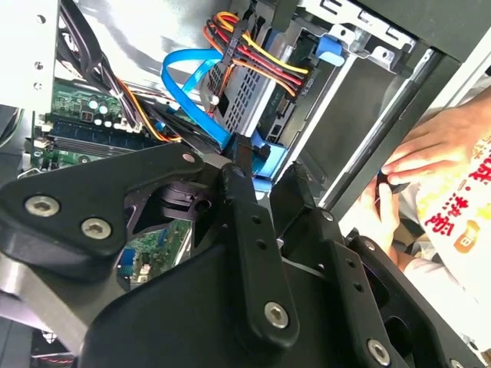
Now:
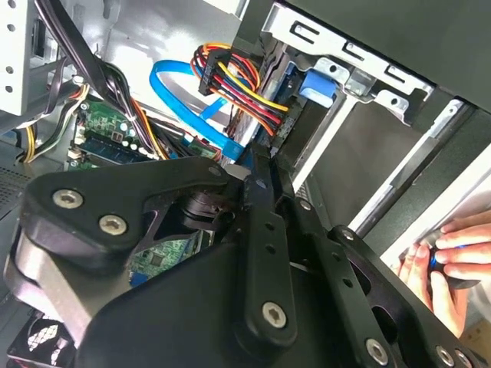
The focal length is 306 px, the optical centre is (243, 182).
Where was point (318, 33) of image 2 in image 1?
[341, 5]
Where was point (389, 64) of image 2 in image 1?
[389, 26]
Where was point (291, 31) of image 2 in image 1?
[321, 4]
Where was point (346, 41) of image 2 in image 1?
[361, 9]
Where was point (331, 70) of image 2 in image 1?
[342, 34]
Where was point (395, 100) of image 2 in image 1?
[385, 53]
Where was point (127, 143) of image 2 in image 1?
[100, 121]
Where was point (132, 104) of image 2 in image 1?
[117, 82]
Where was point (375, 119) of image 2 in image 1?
hidden
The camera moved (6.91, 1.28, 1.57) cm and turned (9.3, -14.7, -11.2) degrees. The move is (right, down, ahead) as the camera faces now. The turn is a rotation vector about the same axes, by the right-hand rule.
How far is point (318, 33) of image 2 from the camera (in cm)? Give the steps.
In image 1: (341, 5)
Lens distortion: small
Corrected for the turn = (341, 5) rotated by (-9.3, 14.7, 11.2) degrees = (457, 78)
Disparity in x = 457 − 318 = 139 px
Pixels from centre = 457 − 243 = 214 px
Depth = (focal length × move right − pixels from centre × move ahead) ÷ disparity = (306 × 6.91 − 214 × 1.57) ÷ 139 = (2114.46 − 335.98) ÷ 139 = 1778.48 ÷ 139 = 12.8 cm
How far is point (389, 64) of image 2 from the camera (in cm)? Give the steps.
In image 1: (389, 26)
Lens distortion: small
Corrected for the turn = (389, 26) rotated by (-9.3, 14.7, 11.2) degrees = (515, 104)
Disparity in x = 515 − 389 = 126 px
Pixels from centre = 515 − 243 = 272 px
Depth = (focal length × move right − pixels from centre × move ahead) ÷ disparity = (306 × 6.91 − 272 × 1.57) ÷ 126 = (2114.46 − 427.04) ÷ 126 = 1687.42 ÷ 126 = 13.4 cm
